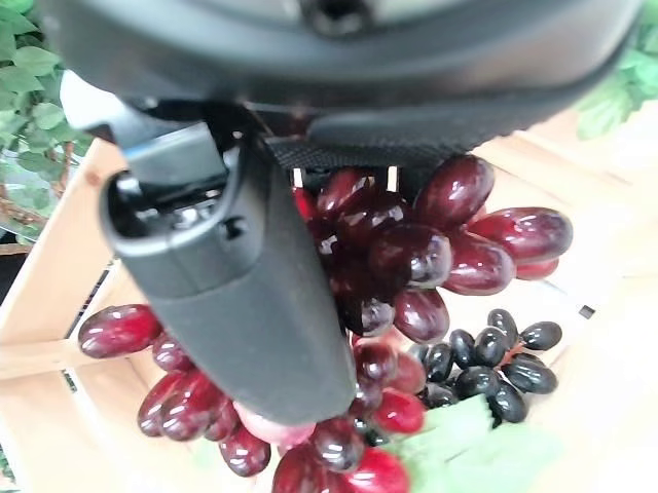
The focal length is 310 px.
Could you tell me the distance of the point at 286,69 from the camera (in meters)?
0.041

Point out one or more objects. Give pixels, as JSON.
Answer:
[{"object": "black grapes", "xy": [494, 365]}, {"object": "red grapes", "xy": [440, 238]}]

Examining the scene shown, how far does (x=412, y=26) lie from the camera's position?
0.125 feet

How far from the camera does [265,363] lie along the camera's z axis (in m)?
0.064

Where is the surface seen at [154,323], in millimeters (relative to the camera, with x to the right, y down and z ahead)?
(-62, 25, 111)

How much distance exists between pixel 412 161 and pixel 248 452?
0.386 ft

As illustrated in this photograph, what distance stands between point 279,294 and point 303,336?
12 millimetres

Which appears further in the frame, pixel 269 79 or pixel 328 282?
pixel 328 282

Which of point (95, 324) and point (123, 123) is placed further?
point (95, 324)

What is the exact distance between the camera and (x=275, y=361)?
64 mm

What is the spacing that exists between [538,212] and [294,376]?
9.2 cm

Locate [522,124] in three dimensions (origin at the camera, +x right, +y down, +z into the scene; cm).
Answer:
(3.4, -2.3, 5.3)

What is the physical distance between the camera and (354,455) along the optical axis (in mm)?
98

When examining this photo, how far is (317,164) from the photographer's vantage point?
83 mm

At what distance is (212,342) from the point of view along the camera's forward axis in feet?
0.194

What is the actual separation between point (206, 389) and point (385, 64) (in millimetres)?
108

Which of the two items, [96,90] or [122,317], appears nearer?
[96,90]

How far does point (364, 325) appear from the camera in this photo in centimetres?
8.8
